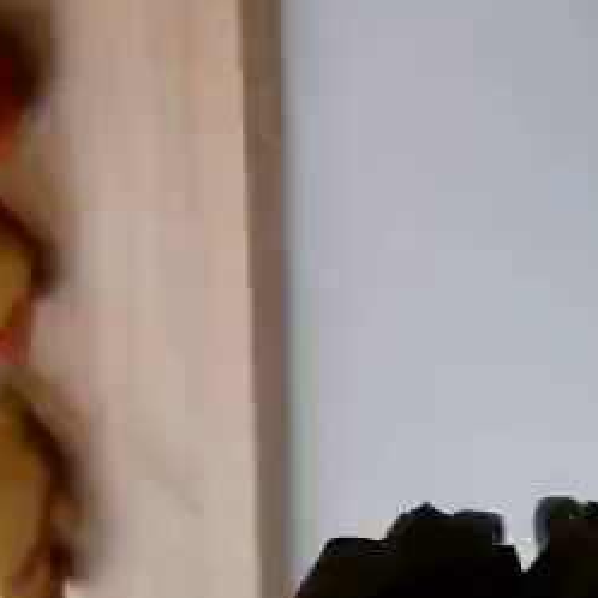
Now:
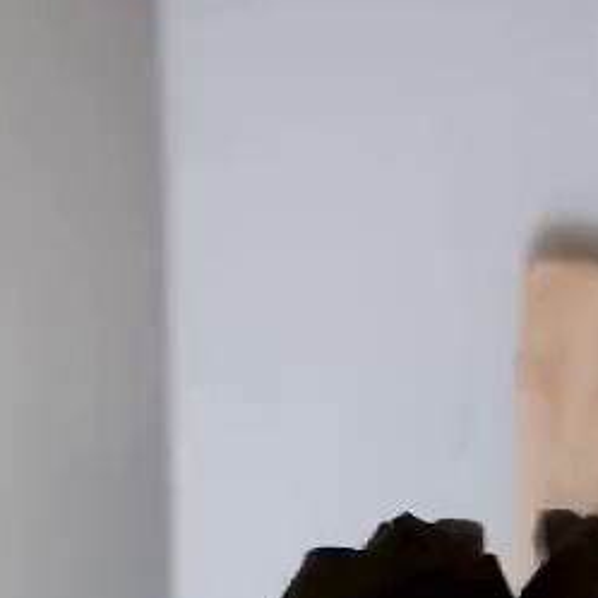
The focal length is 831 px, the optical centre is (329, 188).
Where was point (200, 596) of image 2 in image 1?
out of view
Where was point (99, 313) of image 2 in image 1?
out of view
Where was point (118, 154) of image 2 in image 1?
out of view
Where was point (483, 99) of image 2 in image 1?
out of view
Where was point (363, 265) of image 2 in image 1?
out of view
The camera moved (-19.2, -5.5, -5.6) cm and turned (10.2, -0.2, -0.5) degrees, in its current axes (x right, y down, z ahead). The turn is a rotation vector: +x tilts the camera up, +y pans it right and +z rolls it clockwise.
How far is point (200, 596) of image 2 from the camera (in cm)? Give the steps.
Same point in image 1: out of view, so can't triangulate
Depth ≈ 45.1 cm
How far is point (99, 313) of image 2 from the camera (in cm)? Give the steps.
Same point in image 1: out of view, so can't triangulate
Depth ≈ 41.1 cm
